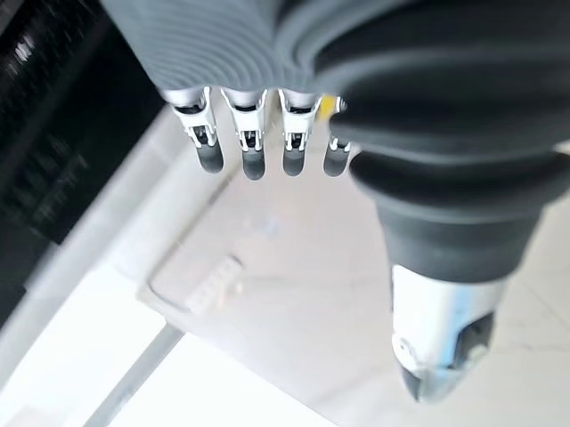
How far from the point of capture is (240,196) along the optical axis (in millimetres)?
793

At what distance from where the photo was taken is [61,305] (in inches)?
11.62

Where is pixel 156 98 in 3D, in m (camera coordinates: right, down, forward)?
(-0.127, -0.123, 0.259)

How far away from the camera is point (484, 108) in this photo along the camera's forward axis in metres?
0.045

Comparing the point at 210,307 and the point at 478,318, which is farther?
the point at 210,307

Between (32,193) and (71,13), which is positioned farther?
(32,193)

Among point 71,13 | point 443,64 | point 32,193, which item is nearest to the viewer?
point 443,64

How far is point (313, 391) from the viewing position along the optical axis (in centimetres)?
93.9

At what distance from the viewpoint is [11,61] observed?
266 mm

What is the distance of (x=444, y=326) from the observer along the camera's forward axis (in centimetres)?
7.0

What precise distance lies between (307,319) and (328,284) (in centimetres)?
13.6

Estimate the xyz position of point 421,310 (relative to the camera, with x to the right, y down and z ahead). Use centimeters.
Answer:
(3.3, 2.1, 7.0)

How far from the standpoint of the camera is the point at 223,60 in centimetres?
7.0

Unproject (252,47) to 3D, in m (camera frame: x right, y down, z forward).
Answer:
(-0.009, -0.041, 0.062)

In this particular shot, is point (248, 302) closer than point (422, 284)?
No

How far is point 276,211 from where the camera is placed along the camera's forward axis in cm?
81.0

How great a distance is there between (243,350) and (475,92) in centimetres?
97.3

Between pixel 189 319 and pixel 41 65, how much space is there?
75.5 cm

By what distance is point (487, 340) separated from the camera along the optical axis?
84 mm

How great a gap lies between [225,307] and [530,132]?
0.898 m

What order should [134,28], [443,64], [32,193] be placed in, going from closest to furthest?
[443,64]
[134,28]
[32,193]

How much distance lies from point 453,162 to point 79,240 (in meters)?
0.334

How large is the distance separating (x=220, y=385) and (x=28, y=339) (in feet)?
2.694
